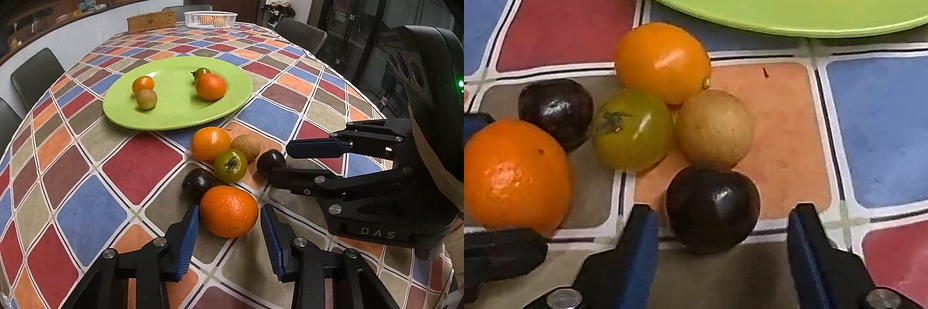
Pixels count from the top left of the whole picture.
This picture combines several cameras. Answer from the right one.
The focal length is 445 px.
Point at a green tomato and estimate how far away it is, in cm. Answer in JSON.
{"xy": [634, 130], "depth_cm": 14.0}
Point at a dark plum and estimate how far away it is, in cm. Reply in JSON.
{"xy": [713, 209], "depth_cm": 12.6}
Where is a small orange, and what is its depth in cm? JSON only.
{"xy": [664, 62], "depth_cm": 15.6}
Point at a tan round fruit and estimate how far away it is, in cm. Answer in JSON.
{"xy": [714, 128], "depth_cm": 14.3}
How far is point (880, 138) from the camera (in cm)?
16.2
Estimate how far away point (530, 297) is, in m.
0.13
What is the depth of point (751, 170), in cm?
15.6
